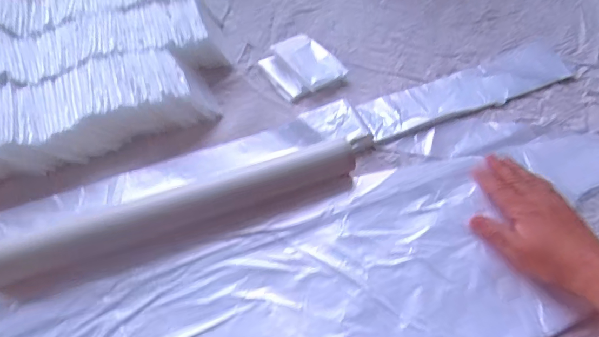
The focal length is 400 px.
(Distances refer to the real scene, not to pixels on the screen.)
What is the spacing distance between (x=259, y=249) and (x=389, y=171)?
0.556 ft

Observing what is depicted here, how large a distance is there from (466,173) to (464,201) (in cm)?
3.7

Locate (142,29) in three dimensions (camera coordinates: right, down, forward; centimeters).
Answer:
(-19.8, -17.5, 50.4)

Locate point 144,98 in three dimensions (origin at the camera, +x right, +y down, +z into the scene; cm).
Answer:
(-16.8, -7.6, 43.3)

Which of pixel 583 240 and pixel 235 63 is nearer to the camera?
pixel 583 240

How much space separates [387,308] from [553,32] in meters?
0.498

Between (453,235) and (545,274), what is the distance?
83 mm

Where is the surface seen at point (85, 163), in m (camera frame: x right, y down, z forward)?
(-0.239, -0.006, 0.445)

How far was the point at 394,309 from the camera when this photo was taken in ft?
1.181

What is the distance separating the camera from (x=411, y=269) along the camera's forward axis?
0.381 metres

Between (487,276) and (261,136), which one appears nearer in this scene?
(487,276)

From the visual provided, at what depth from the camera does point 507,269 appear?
0.377 m

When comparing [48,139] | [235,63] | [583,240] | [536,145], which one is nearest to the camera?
[583,240]

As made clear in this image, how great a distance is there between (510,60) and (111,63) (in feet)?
1.690

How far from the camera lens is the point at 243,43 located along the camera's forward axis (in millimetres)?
570

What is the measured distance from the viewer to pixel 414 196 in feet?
1.396

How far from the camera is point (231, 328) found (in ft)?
1.142

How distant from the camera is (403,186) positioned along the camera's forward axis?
1.424 ft

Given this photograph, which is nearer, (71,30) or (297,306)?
(297,306)

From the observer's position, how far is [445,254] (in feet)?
1.276

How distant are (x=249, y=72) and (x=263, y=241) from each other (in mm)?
251

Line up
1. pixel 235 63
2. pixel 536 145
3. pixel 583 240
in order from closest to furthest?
pixel 583 240
pixel 536 145
pixel 235 63

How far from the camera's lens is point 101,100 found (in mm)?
434
